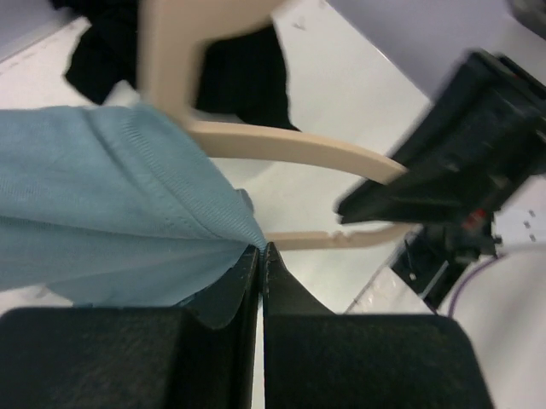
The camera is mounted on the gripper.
Please report the distance between the lens and the t-shirt @ column 101, row 195. Answer in m. Leave out the unit.
0.135
Which object has the greater depth, the point at column 319, row 73 or the point at column 284, row 111?
point at column 319, row 73
From this vantage point, how far off is the point at column 94, row 135 (m)? Leave out the unit.
0.131
